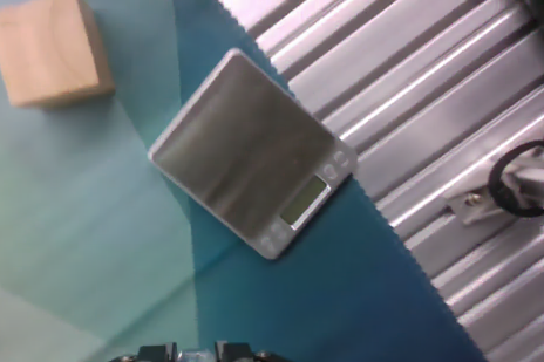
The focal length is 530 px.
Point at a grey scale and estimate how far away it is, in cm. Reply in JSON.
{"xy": [253, 152], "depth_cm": 39.1}
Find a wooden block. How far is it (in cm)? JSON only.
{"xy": [48, 49], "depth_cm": 33.8}
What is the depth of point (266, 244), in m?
0.404
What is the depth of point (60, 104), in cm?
39.6
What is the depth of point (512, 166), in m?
0.373
